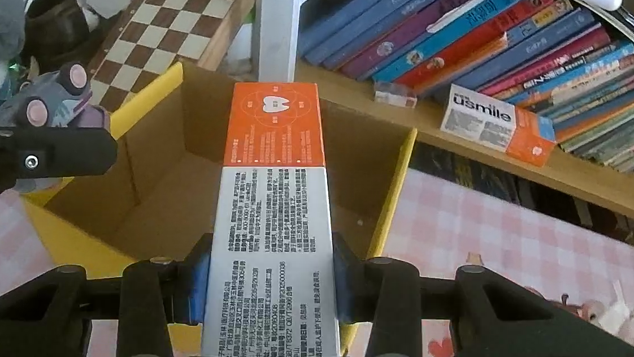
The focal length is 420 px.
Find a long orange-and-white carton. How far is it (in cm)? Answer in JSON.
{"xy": [274, 189], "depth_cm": 13.9}
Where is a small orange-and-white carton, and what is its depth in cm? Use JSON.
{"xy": [497, 121], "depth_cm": 43.9}
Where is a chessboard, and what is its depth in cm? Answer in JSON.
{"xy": [175, 20], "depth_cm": 49.6}
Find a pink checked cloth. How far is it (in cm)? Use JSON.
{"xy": [537, 252], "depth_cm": 38.6}
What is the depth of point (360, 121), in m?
0.364
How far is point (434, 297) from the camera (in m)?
0.085
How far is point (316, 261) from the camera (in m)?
0.118
